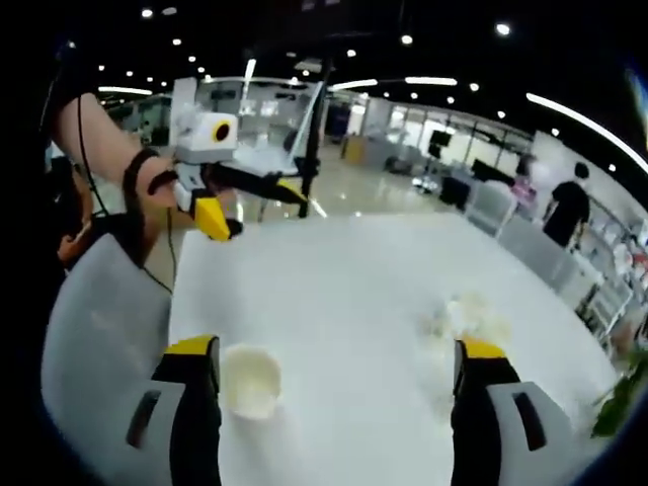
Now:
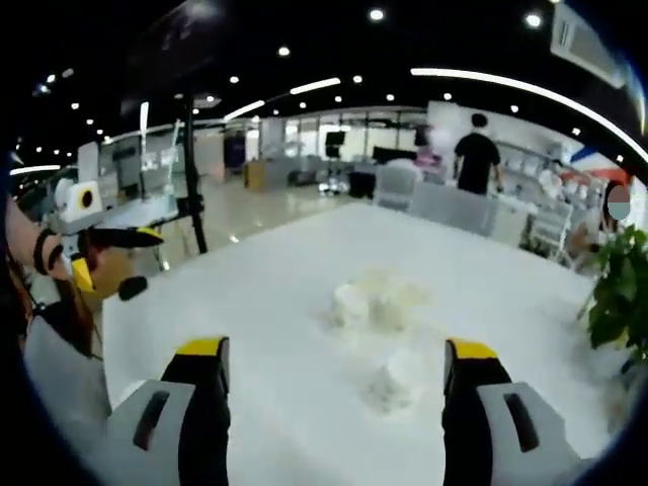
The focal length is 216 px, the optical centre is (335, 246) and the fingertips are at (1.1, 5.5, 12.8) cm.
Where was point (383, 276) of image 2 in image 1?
[481, 303]
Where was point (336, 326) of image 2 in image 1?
[433, 336]
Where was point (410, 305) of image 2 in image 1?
[496, 337]
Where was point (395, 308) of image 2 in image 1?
[485, 336]
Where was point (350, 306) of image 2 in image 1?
[454, 322]
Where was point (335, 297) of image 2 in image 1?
[446, 310]
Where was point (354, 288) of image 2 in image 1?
[461, 306]
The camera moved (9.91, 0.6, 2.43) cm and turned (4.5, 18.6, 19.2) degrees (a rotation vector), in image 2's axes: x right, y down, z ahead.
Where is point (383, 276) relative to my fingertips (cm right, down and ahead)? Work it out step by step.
Same point in image 1: (481, 303)
Lens distortion: too large to triangulate
Estimated depth: about 36.8 cm
Right of the camera: about 8.3 cm
Down from the camera: about 5.3 cm
From the fingertips = (right, down, depth) - fingertips = (8.3, 5.3, 36.8) - (1.1, 5.5, 12.8) = (7.2, -0.2, 24.0) cm
Between the fingers? no
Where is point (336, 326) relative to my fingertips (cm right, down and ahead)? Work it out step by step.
Same point in image 1: (433, 336)
Lens distortion: too large to triangulate
Estimated depth: about 31.9 cm
Right of the camera: about 0.2 cm
Down from the camera: about 12.4 cm
From the fingertips = (right, down, depth) - fingertips = (0.2, 12.4, 31.9) - (1.1, 5.5, 12.8) = (-0.9, 6.9, 19.1) cm
Between the fingers? no
